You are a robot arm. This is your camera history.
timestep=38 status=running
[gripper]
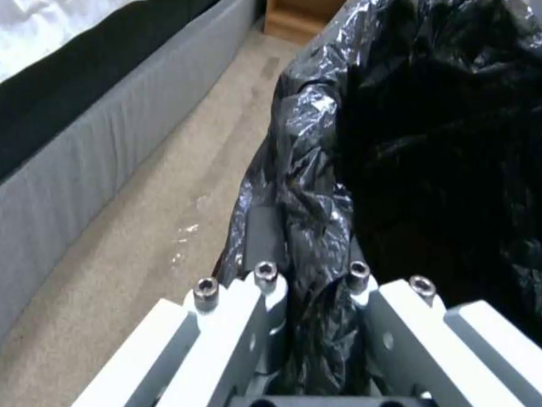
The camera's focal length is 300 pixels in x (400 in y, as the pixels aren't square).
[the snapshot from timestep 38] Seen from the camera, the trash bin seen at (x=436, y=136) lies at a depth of 7.9 inches.
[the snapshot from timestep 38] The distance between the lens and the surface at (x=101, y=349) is 18.3 inches.
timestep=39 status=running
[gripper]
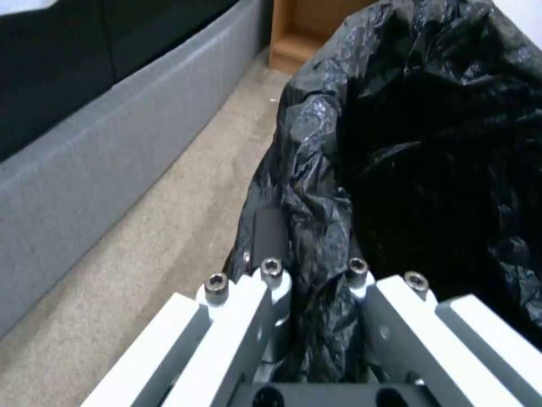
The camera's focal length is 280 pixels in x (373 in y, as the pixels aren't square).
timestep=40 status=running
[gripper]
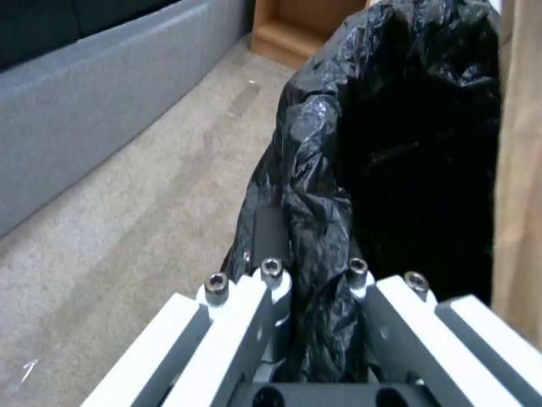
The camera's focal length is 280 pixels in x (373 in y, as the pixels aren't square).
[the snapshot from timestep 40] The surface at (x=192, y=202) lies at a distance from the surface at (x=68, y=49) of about 11.7 inches.
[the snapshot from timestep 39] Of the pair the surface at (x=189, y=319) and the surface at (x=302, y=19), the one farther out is the surface at (x=302, y=19).
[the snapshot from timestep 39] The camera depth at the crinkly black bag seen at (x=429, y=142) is 7.8 inches.
